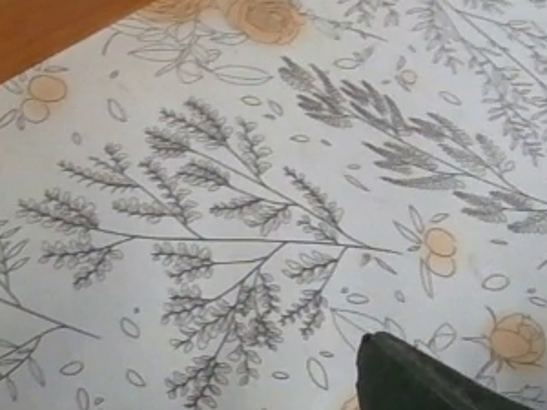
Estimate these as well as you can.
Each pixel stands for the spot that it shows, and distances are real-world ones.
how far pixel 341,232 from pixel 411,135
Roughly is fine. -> My estimate is 2 inches.
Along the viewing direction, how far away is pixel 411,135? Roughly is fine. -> Pixel 411,135 sits about 11 inches away.
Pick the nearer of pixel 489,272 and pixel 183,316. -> The nearer one is pixel 183,316.
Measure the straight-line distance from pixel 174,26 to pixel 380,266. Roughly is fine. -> About 4 inches apart.
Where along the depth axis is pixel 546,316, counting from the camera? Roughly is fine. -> Its depth is about 10 inches.
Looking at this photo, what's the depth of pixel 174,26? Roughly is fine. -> Its depth is about 11 inches.
